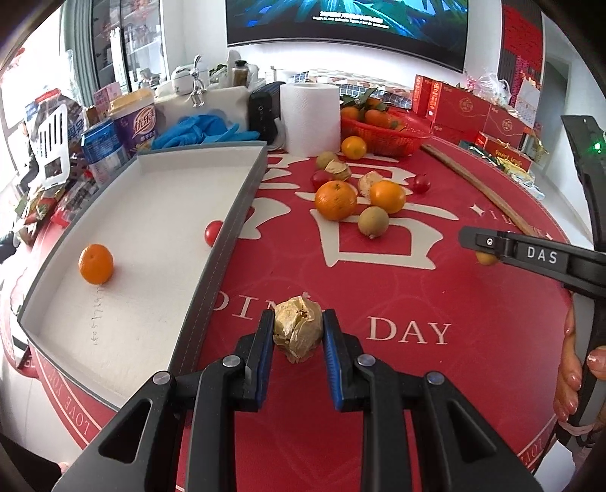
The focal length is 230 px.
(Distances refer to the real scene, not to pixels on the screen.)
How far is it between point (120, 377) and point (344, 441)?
0.486 feet

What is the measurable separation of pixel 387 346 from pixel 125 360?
7.00 inches

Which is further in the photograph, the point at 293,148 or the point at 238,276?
the point at 293,148

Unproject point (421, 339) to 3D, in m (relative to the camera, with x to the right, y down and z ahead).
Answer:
(0.084, 0.055, 0.134)

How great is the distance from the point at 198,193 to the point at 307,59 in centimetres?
182.3

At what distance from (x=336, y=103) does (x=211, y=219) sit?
0.712 ft

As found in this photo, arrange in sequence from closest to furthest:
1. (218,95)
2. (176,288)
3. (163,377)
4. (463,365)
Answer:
(163,377) → (463,365) → (176,288) → (218,95)

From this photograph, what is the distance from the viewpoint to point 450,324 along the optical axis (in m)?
0.14

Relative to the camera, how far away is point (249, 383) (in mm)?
67

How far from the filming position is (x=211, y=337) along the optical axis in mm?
138

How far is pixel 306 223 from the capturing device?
8.16 inches

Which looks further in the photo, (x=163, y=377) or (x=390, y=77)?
(x=390, y=77)

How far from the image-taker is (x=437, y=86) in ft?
3.03

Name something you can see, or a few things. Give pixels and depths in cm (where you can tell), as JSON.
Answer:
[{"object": "papery husked fruit", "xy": [298, 331], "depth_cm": 9.7}, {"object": "cherry tomato", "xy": [213, 233]}, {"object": "grey-walled white tray", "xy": [235, 212], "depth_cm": 17.2}]

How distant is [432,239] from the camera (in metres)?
0.20

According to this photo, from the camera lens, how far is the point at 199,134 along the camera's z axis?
10.95 inches

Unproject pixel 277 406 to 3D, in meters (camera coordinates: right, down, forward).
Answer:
(-0.011, 0.083, 0.111)

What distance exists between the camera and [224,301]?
0.510 feet
